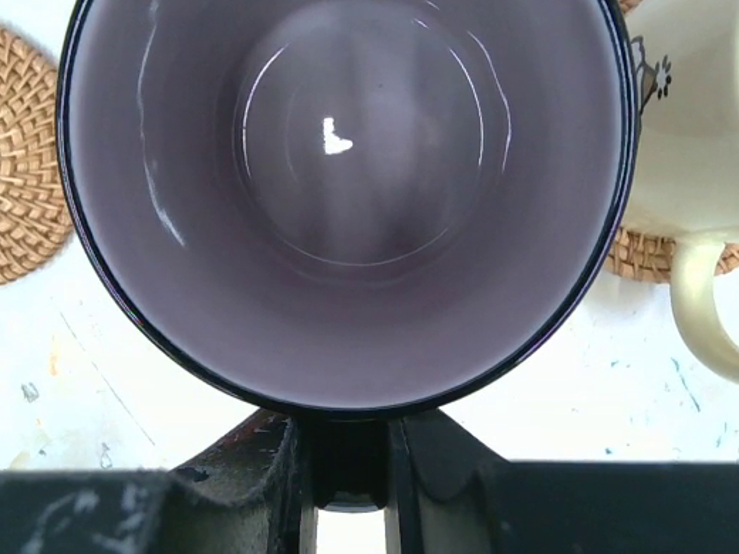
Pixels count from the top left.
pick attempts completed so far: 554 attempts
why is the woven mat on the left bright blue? it isn't blue, the woven mat on the left is a tan brown colour.
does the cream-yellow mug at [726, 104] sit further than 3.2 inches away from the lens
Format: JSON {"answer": true}
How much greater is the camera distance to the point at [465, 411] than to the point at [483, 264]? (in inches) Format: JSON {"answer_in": 4.1}
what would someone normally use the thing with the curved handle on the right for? it's normally used for drinking hot drinks like coffee or tea.
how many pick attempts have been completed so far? 554 attempts have been completed so far.
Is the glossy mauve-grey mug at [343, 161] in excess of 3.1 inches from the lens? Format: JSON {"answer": true}
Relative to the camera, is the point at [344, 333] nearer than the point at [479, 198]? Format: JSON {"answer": true}
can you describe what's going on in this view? a dark gripper at the bottom is right up against a round vessel with a shiny greyish-purple inside and a dark rim, which fills most of the view. part of a cream cup shows on the right, and there are woven mats on either side. the surface underneath is white with some scuffs and paint-like marks.
